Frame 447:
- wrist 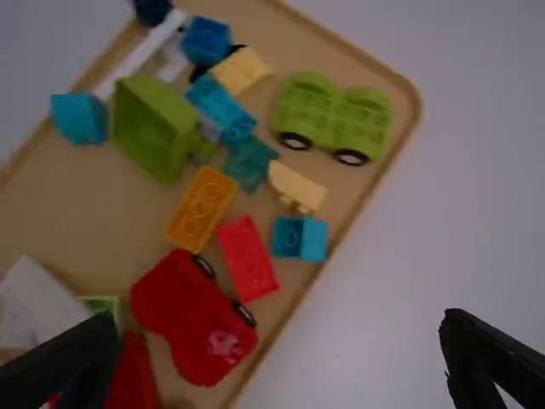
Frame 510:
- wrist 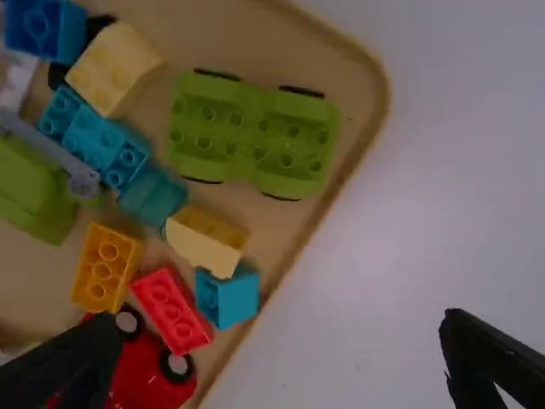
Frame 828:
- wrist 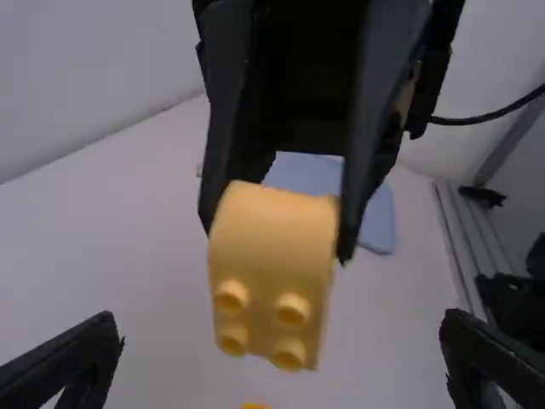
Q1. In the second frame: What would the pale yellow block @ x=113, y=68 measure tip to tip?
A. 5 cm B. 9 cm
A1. A

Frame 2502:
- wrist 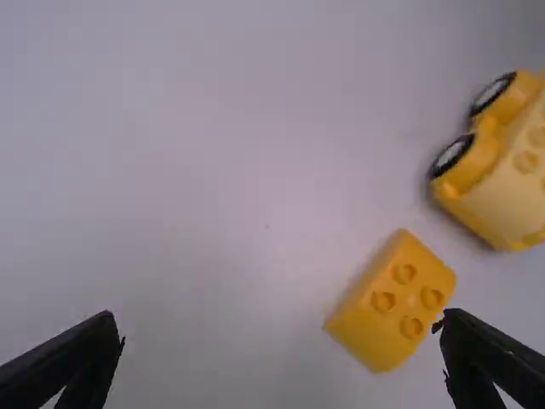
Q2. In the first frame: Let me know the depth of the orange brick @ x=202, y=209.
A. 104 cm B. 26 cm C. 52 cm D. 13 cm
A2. B

